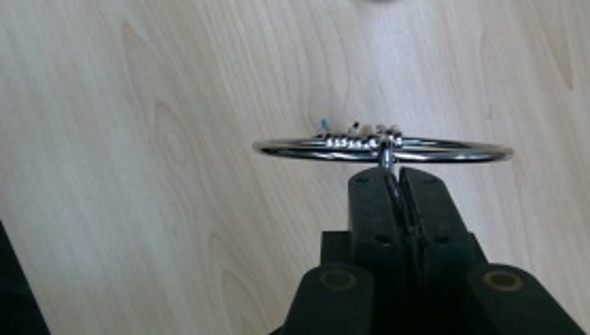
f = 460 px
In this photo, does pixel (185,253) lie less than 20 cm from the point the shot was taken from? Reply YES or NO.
NO

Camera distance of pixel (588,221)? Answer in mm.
318 mm

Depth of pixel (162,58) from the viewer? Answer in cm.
32.2 cm

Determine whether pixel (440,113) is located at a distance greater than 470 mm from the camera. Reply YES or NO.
NO

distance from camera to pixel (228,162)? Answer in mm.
326 mm

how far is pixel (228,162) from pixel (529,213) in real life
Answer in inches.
8.7 in

